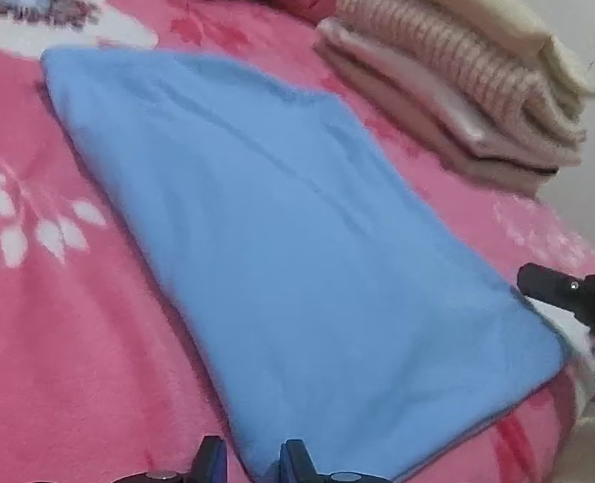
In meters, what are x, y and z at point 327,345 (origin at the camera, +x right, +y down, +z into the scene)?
(0.012, 0.040, 0.210)

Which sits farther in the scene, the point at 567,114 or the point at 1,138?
the point at 567,114

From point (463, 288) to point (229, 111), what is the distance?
0.548 feet

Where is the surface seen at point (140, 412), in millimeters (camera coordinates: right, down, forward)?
(-47, 50, 154)

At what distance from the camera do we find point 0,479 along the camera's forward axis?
0.115 metres

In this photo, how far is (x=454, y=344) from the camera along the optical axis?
0.257 meters

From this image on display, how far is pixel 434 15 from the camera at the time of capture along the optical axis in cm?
56.1

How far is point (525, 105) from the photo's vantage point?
0.529 m

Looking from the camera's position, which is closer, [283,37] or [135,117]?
[135,117]

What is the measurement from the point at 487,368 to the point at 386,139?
0.321 meters

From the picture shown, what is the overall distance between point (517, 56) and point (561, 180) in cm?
101.0

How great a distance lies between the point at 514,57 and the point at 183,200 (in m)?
0.409

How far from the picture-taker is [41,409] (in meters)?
0.138

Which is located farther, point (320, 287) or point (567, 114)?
point (567, 114)

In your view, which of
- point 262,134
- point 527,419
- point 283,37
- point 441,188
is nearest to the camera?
point 527,419

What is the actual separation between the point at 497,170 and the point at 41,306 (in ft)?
1.766

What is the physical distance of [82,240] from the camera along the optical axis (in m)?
0.202

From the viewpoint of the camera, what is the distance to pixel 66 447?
0.436 ft

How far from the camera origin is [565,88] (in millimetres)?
567

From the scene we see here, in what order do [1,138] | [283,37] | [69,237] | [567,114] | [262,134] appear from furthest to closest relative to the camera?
1. [283,37]
2. [567,114]
3. [262,134]
4. [1,138]
5. [69,237]

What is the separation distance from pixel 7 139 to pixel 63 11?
0.245 m

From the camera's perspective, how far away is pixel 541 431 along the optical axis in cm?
27.5

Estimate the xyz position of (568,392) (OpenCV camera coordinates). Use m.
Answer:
(0.178, 0.091, 0.318)
